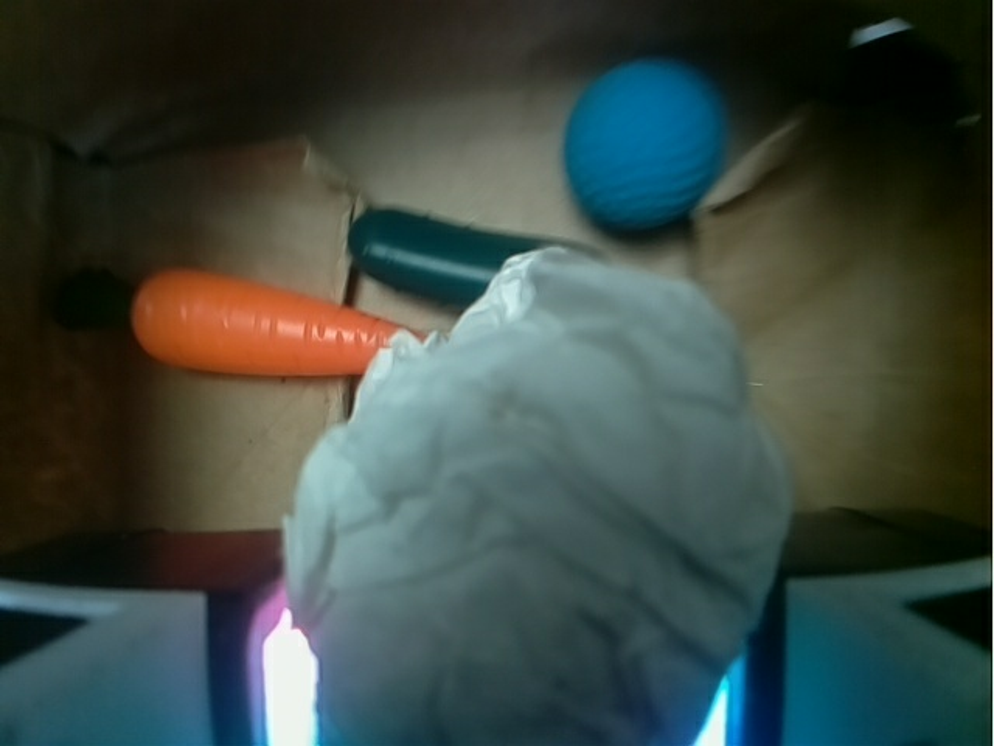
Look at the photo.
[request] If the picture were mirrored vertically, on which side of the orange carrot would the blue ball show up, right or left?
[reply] right
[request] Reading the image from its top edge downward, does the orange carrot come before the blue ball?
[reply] no
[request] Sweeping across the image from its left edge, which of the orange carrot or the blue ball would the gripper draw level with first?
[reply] the orange carrot
